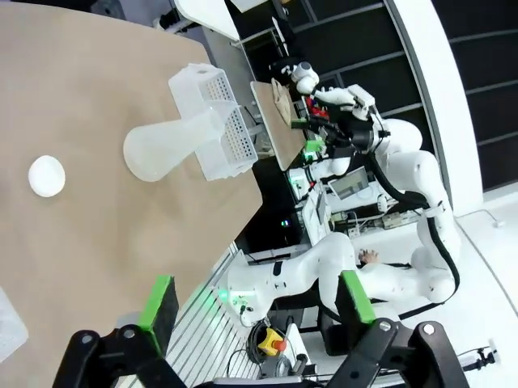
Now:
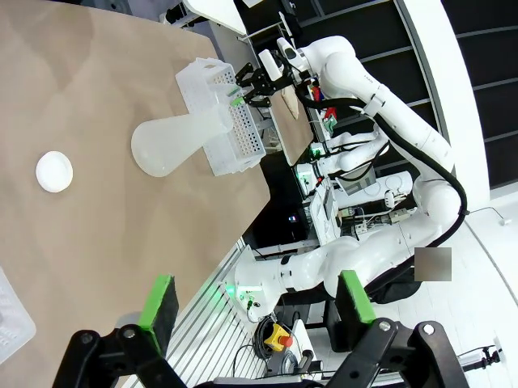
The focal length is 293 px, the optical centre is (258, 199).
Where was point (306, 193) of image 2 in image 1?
[298, 198]
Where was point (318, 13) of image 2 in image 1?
[311, 18]
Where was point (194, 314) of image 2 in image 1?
[187, 318]
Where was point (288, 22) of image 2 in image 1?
[281, 27]
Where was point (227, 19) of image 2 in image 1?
[220, 25]
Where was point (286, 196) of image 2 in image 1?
[278, 201]
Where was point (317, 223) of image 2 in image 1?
[310, 228]
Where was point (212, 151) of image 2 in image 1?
[204, 156]
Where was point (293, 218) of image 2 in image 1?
[286, 223]
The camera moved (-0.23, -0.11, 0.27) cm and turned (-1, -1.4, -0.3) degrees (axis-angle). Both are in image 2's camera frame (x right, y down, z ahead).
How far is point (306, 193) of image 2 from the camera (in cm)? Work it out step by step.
Match in image 1: (298, 198)
Lens distortion: small
With the camera's turn undone = (298, 198) rotated by (1, 1.4, 0.3) degrees = (305, 193)
Parallax in x = 305 - 306 = -1 px, too small to triangulate
Depth ≈ 194.5 cm
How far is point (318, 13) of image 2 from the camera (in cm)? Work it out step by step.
Match in image 1: (311, 18)
Lens distortion: too large to triangulate
Depth ≈ 401.2 cm
